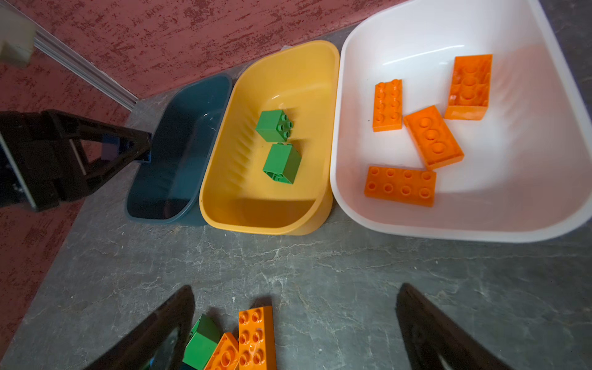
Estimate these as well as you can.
[INFO] end effector centering move for the small green brick located at (274, 125): Left 2cm, up 2cm.
[INFO] tool-frame move to the orange brick located at (441, 152): Right 15cm, up 2cm, forward 13cm.
[INFO] the white tub located at (515, 194) side relative to gripper (left/right): Right.
[INFO] forward gap from the gripper tips along the gripper's axis to the white tub located at (515, 194): 9cm.
